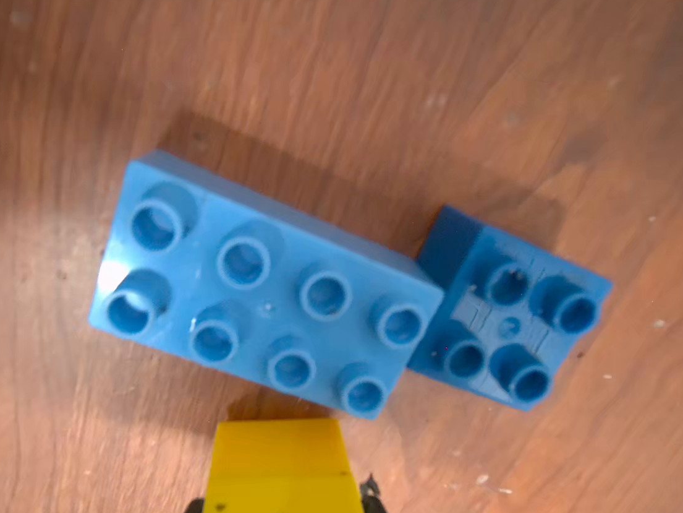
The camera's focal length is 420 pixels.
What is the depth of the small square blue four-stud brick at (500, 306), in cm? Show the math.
Physical size ≈ 3.0 cm
Edges: (464, 389), (529, 243)
Apparent size = √((529 − 464)² + (389 − 243)²) = 160 px
Depth = focal length × physical size / apparent size = 420 × 3.0 / 160 = 7.9 cm
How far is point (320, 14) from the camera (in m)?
0.082
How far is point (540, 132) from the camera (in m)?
0.092
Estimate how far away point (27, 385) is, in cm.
10.5
